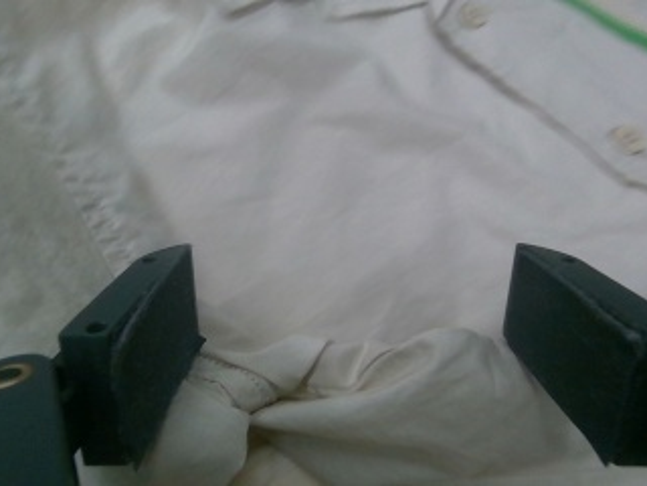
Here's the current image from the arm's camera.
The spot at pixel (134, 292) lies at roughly 7cm from the camera.
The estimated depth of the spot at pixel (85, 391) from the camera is 6cm.
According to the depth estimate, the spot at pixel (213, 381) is 9cm from the camera.
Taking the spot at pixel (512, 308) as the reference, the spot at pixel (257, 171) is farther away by 4cm.
